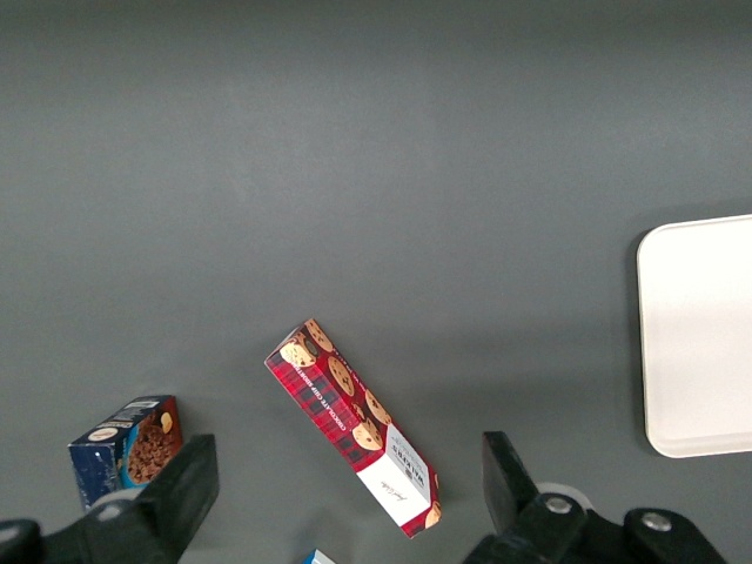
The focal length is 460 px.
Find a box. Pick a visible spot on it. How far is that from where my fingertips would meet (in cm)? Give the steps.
Where the fingertips would meet: pixel (345, 434), depth ≈ 16.3 cm
Box: pixel (307, 363), depth ≈ 43.5 cm
Forward = object depth − fingertip depth = 43.5 − 16.3 = 27.2 cm
Right of the fingertips ≈ -5.7 cm
Down from the fingertips ≈ 2.0 cm
Total distance = √(forward² + right² + down²) = √(27.2² + (-5.7)² + 2.0²) = 27.9 cm
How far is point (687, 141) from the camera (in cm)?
48.0
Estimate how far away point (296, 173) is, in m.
0.494
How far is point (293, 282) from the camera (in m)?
0.510
